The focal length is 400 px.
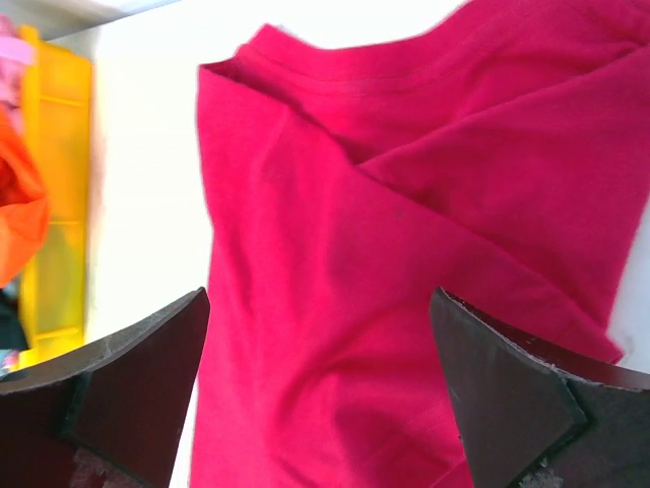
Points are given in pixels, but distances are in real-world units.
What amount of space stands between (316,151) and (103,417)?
15.9 centimetres

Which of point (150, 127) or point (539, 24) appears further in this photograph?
point (150, 127)

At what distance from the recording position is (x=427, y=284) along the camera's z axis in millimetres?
169

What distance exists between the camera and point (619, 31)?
0.124 m

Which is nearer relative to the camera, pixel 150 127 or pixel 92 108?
pixel 150 127

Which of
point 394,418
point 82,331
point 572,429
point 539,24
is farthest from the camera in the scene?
point 82,331

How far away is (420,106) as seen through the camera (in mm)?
171

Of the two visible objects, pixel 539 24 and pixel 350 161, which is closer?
pixel 539 24

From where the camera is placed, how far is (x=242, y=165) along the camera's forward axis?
0.769ft

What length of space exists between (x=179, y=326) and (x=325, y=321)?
0.093 meters

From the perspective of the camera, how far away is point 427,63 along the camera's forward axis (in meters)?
0.168

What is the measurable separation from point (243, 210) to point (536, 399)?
191mm

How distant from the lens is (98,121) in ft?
1.361

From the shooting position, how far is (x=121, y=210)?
0.385 m

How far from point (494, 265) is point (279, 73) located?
6.19 inches

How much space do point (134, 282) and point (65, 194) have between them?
0.411 feet

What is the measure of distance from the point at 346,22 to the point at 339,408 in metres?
0.192

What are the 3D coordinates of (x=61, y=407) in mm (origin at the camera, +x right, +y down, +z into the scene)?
(-45, 28, 67)

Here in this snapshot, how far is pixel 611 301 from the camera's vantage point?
12.6 centimetres

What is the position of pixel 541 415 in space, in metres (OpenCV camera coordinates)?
(0.042, 0.032, 0.075)

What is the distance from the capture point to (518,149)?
14.3cm

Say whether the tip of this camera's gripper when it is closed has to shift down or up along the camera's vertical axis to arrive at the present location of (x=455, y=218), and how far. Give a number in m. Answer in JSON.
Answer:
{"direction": "up", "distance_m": 0.032}

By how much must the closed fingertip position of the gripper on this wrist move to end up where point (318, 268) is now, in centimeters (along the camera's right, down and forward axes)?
(-0.1, -0.8, 5.7)

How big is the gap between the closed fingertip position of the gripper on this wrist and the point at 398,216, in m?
0.055

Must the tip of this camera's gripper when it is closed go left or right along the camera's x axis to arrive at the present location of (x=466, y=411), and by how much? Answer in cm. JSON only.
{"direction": "right", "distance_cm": 4.4}

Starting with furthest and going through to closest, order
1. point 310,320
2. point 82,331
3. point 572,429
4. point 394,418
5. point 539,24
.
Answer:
point 82,331
point 310,320
point 394,418
point 539,24
point 572,429

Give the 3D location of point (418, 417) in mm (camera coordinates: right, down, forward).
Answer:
(42, 75, 172)
